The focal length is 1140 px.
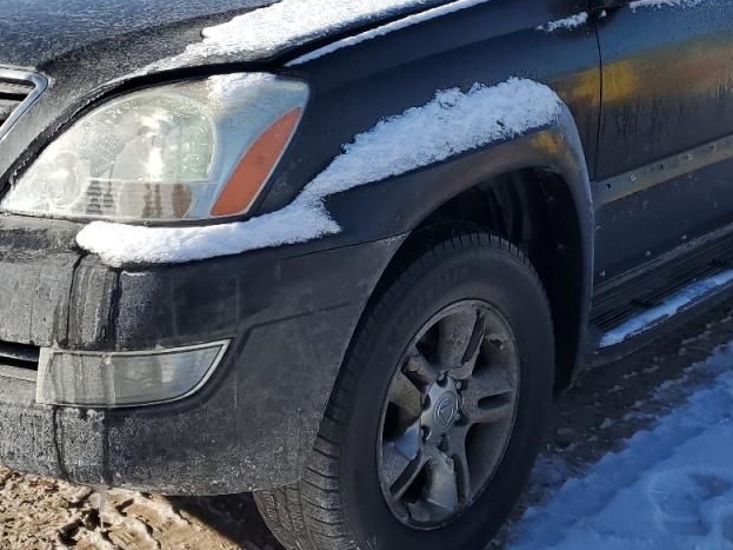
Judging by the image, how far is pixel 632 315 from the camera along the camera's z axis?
11.0 feet

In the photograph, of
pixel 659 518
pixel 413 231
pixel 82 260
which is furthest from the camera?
pixel 659 518

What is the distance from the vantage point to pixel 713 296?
364 centimetres

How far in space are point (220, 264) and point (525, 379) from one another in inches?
40.4

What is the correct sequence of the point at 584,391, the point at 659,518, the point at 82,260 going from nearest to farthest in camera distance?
the point at 82,260, the point at 659,518, the point at 584,391

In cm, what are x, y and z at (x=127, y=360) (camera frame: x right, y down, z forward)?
(-43, 15, 208)

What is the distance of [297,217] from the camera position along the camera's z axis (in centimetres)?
215

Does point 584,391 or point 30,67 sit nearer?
point 30,67

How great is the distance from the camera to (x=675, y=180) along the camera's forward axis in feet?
11.0

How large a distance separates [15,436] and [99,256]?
38 centimetres

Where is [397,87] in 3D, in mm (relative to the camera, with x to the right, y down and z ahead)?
(64, -391, 2366)

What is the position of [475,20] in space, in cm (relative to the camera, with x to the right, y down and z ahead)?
(25, -58, 259)

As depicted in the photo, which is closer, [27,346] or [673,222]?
[27,346]

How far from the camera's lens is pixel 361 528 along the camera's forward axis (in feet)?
8.04

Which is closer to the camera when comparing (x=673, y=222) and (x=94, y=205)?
(x=94, y=205)

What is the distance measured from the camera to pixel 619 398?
3.74m

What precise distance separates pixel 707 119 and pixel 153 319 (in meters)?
2.07

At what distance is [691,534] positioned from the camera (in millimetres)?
2934

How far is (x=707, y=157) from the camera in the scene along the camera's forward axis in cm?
350

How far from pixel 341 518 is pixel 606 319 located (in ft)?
3.98

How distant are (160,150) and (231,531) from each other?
1174 millimetres

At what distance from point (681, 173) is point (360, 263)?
4.98ft

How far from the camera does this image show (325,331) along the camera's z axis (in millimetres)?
2211
